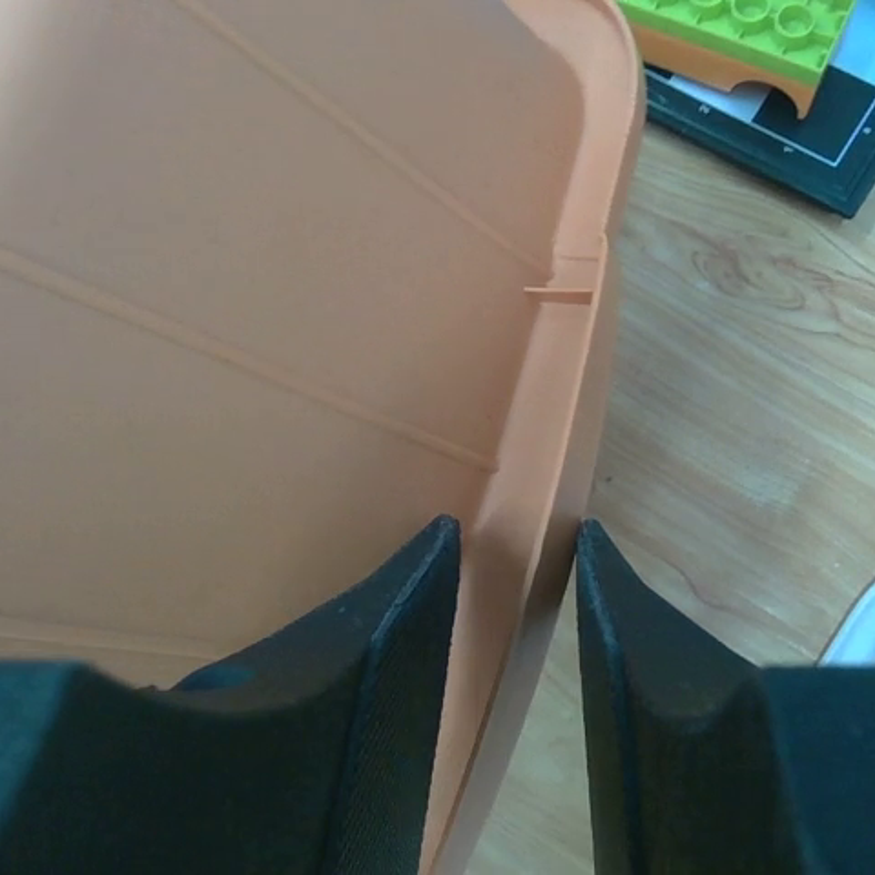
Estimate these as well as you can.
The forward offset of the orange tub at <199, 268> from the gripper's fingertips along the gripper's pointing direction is 0.012 meters.
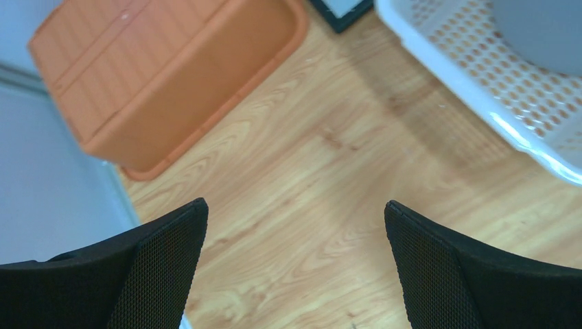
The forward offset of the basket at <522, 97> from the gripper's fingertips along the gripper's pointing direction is 0.196 meters.
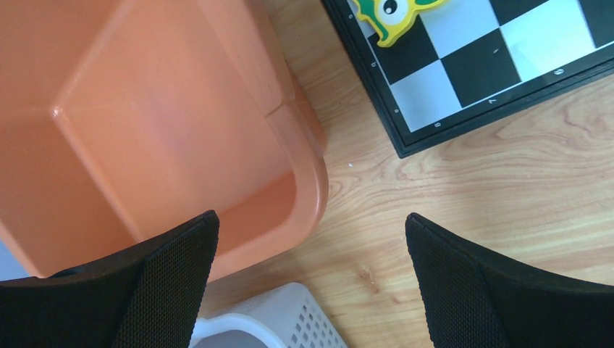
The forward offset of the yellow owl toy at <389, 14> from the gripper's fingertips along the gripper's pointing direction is 0.112 meters.
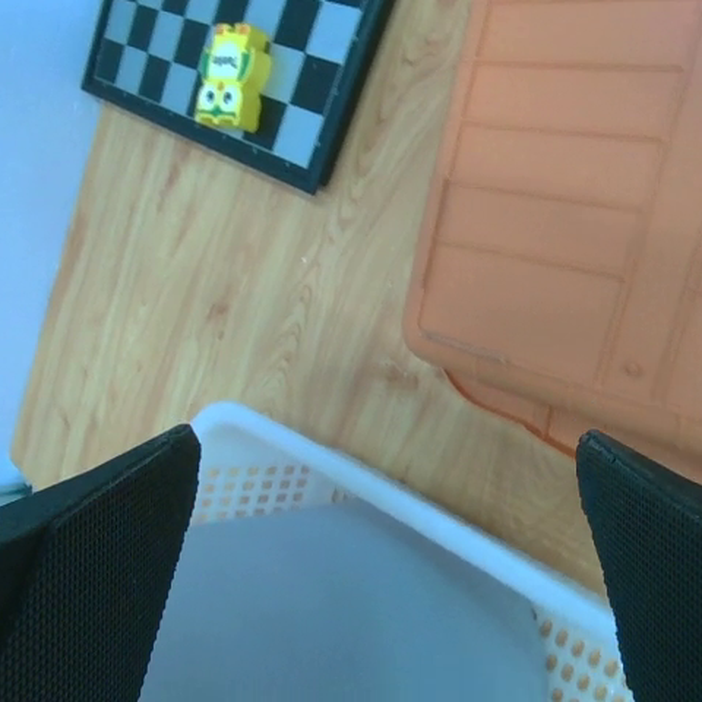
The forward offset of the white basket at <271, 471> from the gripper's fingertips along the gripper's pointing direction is 0.120 meters.
